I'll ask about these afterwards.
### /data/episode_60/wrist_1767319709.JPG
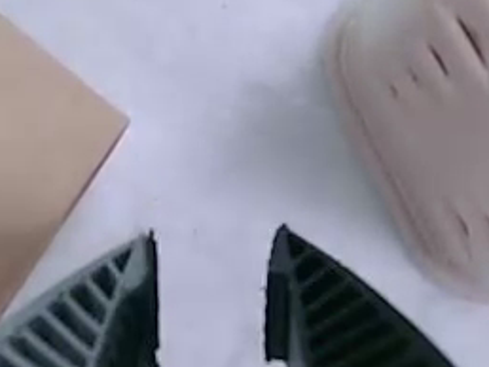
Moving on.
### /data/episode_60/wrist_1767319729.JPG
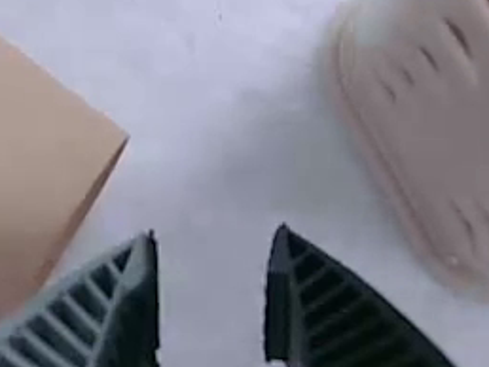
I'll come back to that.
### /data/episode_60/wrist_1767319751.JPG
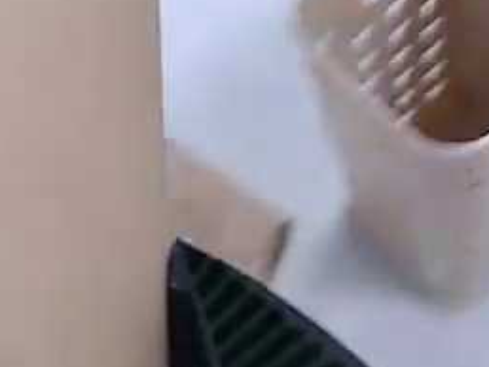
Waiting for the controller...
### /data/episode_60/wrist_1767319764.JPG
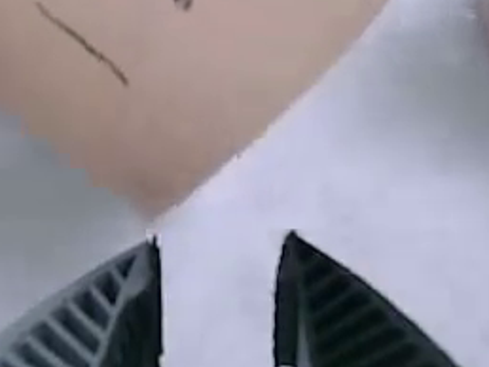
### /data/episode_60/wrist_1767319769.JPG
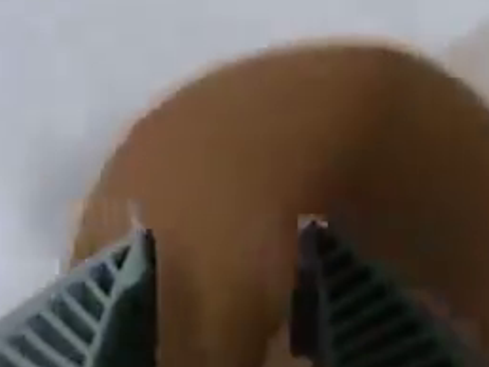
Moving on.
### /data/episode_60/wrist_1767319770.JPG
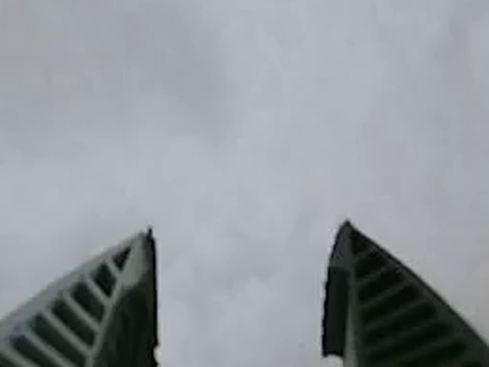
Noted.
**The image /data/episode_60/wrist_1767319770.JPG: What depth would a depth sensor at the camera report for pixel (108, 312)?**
roughly 10.4 cm

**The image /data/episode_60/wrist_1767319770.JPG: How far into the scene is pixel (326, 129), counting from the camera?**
roughly 14.6 cm

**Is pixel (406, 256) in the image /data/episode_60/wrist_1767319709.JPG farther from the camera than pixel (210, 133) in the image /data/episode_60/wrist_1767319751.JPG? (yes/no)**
no

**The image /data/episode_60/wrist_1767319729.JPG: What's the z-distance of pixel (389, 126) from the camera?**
roughly 16.3 cm

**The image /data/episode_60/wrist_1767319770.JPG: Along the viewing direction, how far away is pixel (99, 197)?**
roughly 14.4 cm

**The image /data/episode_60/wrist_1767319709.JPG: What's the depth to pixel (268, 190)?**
roughly 17.9 cm

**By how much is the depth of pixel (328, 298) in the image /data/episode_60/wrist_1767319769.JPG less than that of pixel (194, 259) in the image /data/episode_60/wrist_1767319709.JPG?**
5.6 cm

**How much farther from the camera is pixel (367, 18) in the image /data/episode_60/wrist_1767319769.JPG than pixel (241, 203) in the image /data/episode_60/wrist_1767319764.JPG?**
2.7 cm

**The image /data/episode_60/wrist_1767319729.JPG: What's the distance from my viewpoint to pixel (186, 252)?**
roughly 17.8 cm

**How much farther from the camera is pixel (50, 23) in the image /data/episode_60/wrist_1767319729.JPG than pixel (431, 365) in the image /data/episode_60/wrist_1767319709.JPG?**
6.8 cm

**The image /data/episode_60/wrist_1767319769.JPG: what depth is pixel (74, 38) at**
roughly 18.2 cm

